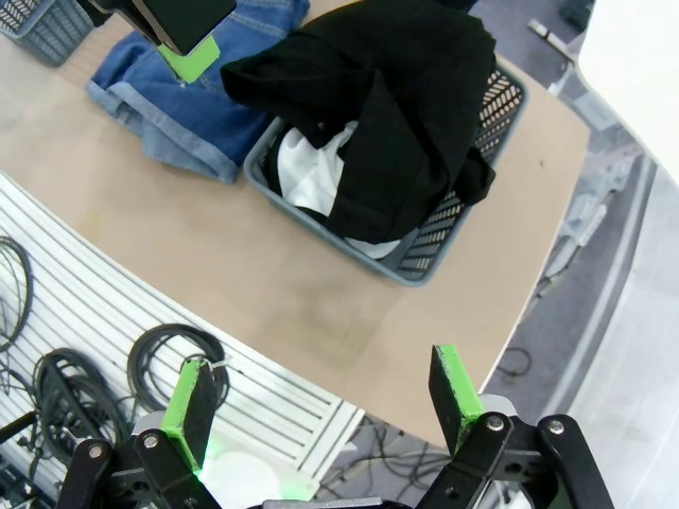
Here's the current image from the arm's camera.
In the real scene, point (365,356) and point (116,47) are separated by 23.1 inches, point to point.
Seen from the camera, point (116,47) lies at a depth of 17.7 inches.
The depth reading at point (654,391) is 39.8 inches.
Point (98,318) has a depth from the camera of 23.4 inches.
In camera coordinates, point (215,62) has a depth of 18.2 inches.
